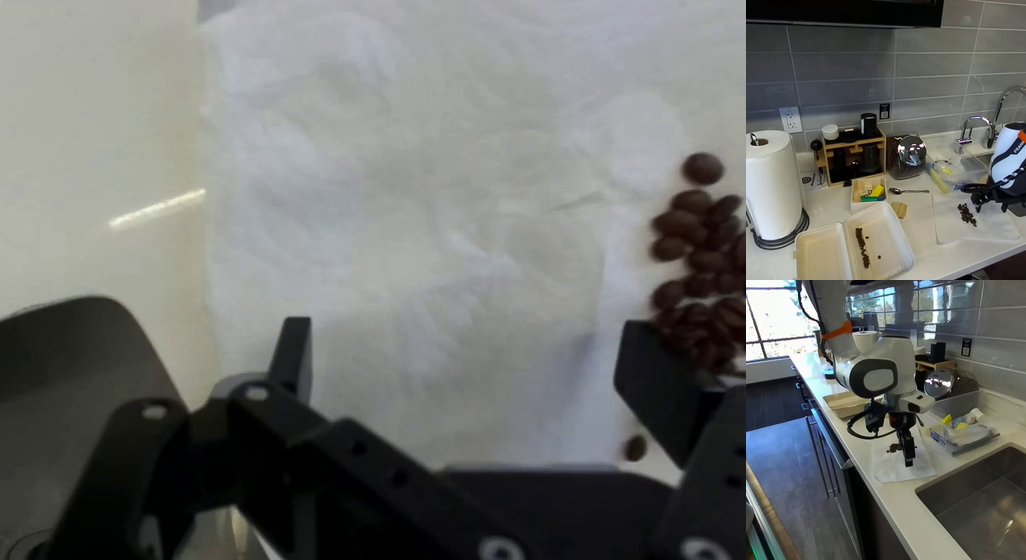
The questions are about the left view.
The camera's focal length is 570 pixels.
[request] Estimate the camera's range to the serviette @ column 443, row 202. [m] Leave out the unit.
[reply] 0.170
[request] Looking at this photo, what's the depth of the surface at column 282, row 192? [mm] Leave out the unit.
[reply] 170
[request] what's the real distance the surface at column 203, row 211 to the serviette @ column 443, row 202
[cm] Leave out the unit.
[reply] 7.3
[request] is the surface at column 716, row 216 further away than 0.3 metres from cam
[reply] no
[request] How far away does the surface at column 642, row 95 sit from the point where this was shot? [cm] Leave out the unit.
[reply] 15.6
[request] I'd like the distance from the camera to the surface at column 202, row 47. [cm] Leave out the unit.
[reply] 15.5
